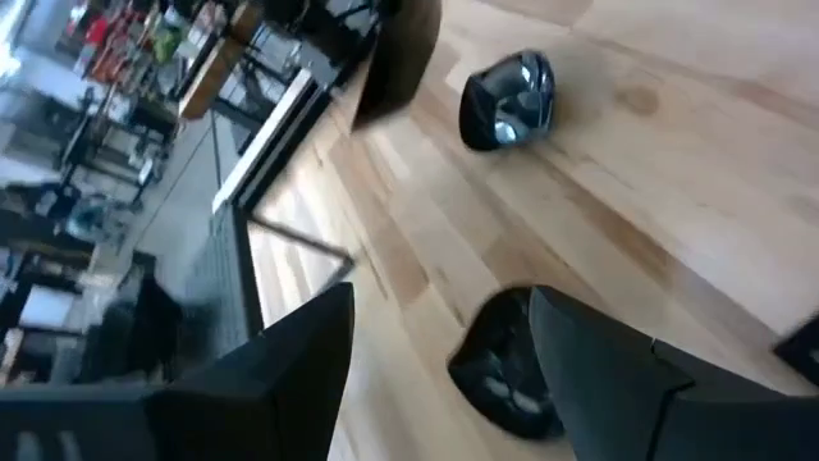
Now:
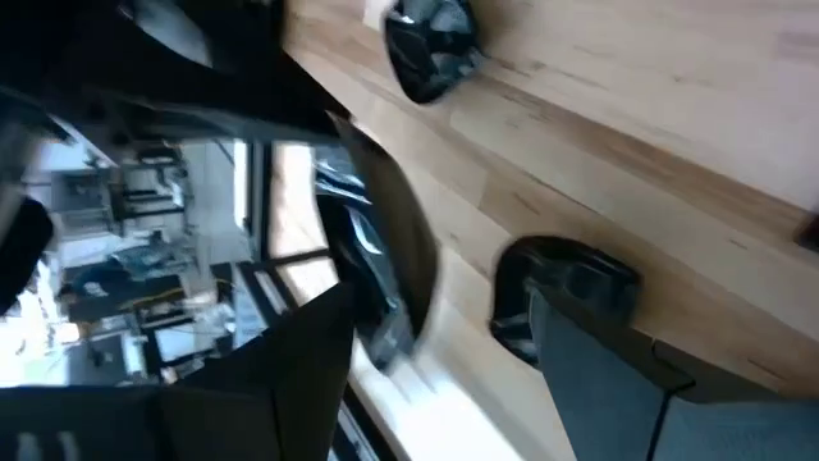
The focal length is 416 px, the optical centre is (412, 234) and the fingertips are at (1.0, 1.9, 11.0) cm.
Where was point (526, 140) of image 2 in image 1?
[552, 213]
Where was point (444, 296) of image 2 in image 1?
[405, 330]
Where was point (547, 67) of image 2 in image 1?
[594, 162]
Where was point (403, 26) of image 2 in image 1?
[486, 88]
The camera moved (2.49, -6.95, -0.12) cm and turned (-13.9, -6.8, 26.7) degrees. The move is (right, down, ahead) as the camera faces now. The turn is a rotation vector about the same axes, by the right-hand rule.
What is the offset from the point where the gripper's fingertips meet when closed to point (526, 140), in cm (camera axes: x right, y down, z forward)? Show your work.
Match in image 1: (552, 213)
Lens distortion: small
With the camera's turn undone = (552, 213) rotated by (13.9, 6.8, -26.7) degrees = (566, 27)
Disparity in y = 27 - 140 = -113 px
Pixels from centre = 27 - 234 = -207 px
Depth = (focal length × move down - pixels from centre × move ahead) / disparity = (416 × (-6.95) - (-207) × (-0.12)) / (-113) = (-2891.2 - 24.84) / (-113) = -2916.04 / (-113) = 25.8 cm
Right of the camera = (x - centre x) × depth / focal length = (526 - 412) × 25.8 / 416 = 7.1 cm
Down from the camera = (y - centre y) × depth / focal length = (140 - 234) × 25.8 / 416 = -5.8 cm
Offset = (right, down, depth) - fingertips = (7.1, -5.8, 25.8) - (1.0, 1.9, 11.0) = (6.1, -7.7, 14.8) cm
If I closed now, would that point be between the fingertips? no
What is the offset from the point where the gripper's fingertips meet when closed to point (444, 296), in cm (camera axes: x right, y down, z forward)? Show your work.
Match in image 1: (405, 330)
Lens distortion: small
With the camera's turn undone = (405, 330) rotated by (13.9, 6.8, -26.7) degrees = (473, 213)
Disparity in y = 213 - 296 = -83 px
Pixels from centre = 213 - 234 = -21 px
Depth = (focal length × move down - pixels from centre × move ahead) / disparity = (416 × (-6.95) - (-21) × (-0.12)) / (-83) = (-2891.2 - 2.52) / (-83) = -2893.72 / (-83) = 34.9 cm
Right of the camera = (x - centre x) × depth / focal length = (444 - 412) × 34.9 / 416 = 2.7 cm
Down from the camera = (y - centre y) × depth / focal length = (296 - 234) × 34.9 / 416 = 5.2 cm
Offset = (right, down, depth) - fingertips = (2.7, 5.2, 34.9) - (1.0, 1.9, 11.0) = (1.7, 3.3, 23.9) cm
If I closed now, would that point be between the fingertips? no
